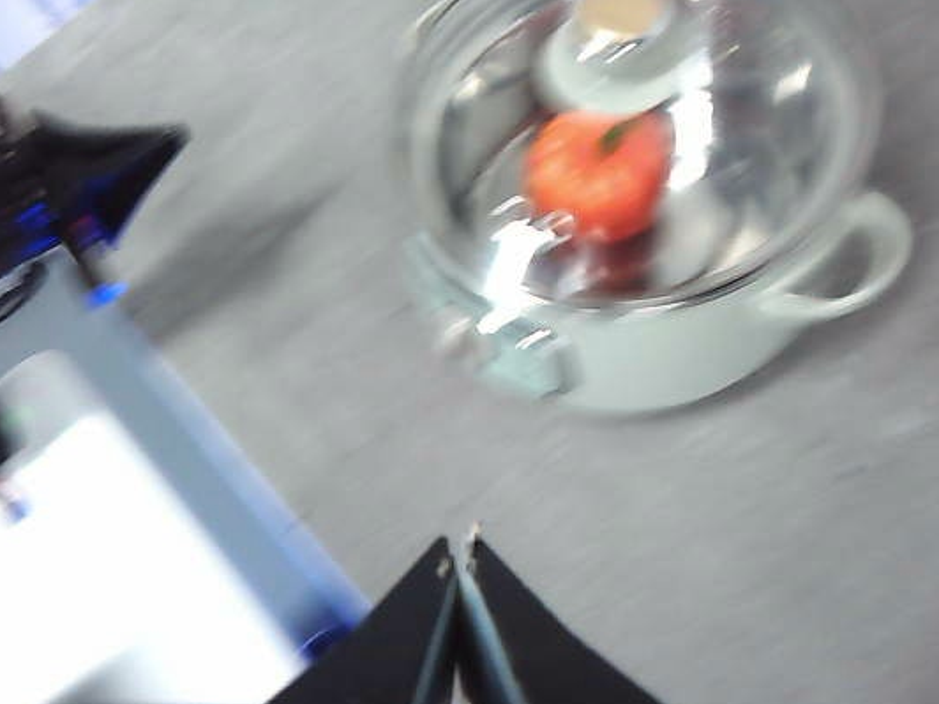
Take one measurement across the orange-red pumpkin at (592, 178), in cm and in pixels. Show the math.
Real size: about 8.4 cm
Endpoints: (523, 178), (668, 178)
Size in pixels = 668 - 523 = 145 px
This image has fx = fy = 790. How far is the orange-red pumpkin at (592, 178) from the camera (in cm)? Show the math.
Distance = focal length * real size / size in pixels = 790 * 8.4 / 145 = 45.8 cm
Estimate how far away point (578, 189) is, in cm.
44.2
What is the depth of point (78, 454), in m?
0.558
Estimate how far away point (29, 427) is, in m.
0.576
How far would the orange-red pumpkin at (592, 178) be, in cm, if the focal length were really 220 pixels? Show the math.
Distance = focal length * real size / size in pixels = 220 * 8.4 / 145 = 12.7 cm
